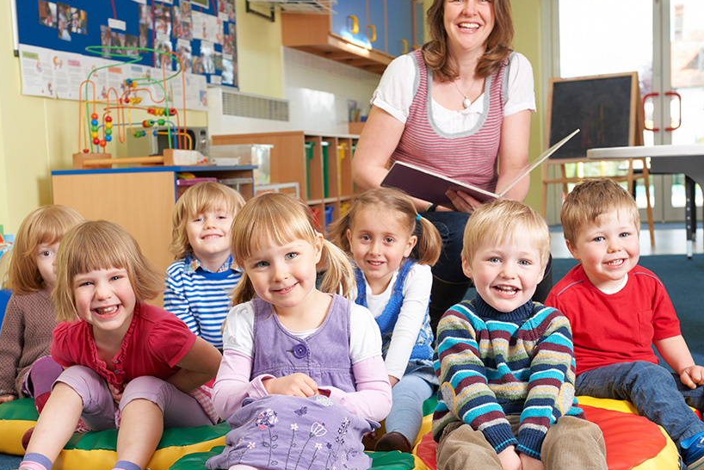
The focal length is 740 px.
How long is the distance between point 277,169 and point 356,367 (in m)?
2.88

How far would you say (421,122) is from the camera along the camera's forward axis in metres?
2.05

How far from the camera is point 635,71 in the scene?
6.66m

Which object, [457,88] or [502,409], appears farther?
[457,88]

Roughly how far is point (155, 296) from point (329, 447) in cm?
55

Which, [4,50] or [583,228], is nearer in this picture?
[583,228]

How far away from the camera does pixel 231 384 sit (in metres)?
1.27

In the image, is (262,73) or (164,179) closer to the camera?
(164,179)

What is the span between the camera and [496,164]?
7.07ft

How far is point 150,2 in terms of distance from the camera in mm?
3581

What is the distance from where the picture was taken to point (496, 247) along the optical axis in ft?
4.23

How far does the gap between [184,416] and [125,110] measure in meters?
2.18

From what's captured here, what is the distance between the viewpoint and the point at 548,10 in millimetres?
6956

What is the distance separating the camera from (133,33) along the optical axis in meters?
3.46

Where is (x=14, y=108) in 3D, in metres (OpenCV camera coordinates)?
(-1.27, -0.47, 2.83)

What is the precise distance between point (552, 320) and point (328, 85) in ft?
14.7

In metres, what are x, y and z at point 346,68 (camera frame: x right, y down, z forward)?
(-0.04, -1.31, 5.88)

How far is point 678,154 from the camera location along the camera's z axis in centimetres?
209

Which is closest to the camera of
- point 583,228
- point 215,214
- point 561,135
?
point 583,228

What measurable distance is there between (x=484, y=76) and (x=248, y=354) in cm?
115

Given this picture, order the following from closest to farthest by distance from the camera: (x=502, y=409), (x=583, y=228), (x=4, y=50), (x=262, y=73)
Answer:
(x=502, y=409), (x=583, y=228), (x=4, y=50), (x=262, y=73)

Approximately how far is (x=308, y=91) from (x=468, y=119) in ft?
10.8

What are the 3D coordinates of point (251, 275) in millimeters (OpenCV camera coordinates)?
(-172, 69, 1278)
